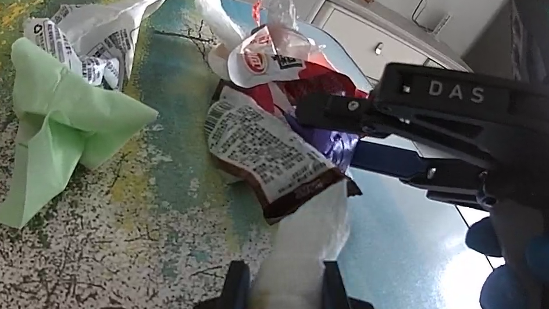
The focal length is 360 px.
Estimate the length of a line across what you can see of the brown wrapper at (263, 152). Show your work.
True span: about 3.8 cm
Edge pixels: (239, 177), (290, 127)
Span in pixels = sqrt((290 - 239)^2 + (177 - 127)^2) = 71 px
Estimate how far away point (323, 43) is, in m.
0.42
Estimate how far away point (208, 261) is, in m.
0.15
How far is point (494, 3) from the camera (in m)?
1.65
